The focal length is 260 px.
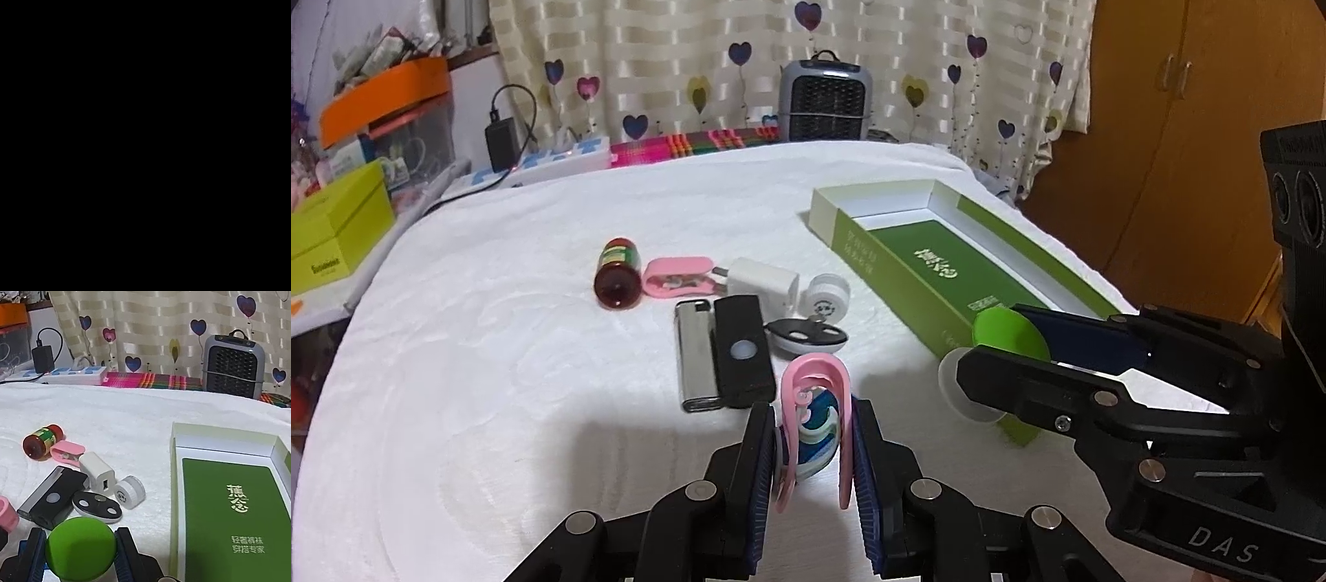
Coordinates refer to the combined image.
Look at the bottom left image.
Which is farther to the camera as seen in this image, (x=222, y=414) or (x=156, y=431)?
(x=222, y=414)

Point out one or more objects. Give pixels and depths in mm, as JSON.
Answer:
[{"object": "round green-capped lid", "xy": [81, 555], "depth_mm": 96}]

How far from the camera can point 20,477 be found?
0.873ft

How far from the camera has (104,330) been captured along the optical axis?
778mm

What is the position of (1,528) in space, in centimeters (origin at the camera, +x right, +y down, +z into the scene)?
(-8.0, 5.1, 12.1)

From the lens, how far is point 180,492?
0.25 metres

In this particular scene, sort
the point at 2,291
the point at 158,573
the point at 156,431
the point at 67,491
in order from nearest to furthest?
the point at 158,573, the point at 67,491, the point at 156,431, the point at 2,291

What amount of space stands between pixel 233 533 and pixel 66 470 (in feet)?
0.60

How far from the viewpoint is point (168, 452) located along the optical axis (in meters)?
0.32

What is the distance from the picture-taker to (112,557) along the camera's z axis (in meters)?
0.10

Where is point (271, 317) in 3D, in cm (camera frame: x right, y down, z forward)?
(39.4, -35.4, 63.8)

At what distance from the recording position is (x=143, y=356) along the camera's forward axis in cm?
74.3

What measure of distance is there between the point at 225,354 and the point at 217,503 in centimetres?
29.7

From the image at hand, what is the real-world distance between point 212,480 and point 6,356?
2.612ft

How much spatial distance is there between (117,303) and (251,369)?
43.4cm

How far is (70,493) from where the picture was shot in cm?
22.2

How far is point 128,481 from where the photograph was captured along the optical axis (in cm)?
23.3

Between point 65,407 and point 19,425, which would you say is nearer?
point 19,425
